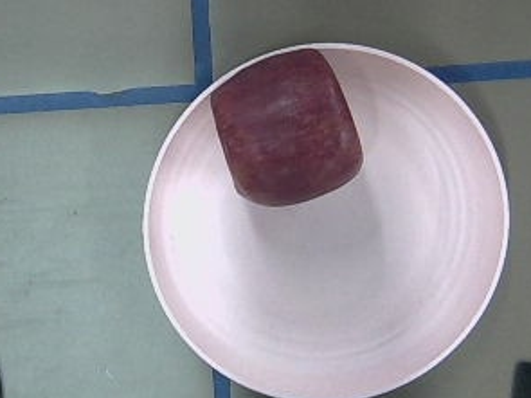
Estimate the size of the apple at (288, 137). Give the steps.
Real span ≈ 7.2 cm
Endpoints: (262, 59), (309, 199)
Span in the image = √((309 - 262)² + (199 - 59)²) = 148 px
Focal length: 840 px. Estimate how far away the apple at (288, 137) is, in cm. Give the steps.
Distance from the camera = focal length × real span / span in the image = 840 × 7.2 / 148 = 40.9 cm
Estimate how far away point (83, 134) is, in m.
0.476
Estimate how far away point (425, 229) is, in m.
0.478
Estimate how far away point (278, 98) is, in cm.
39.5
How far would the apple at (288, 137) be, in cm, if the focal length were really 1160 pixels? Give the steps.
Distance from the camera = focal length × real span / span in the image = 1160 × 7.2 / 148 = 56.4 cm
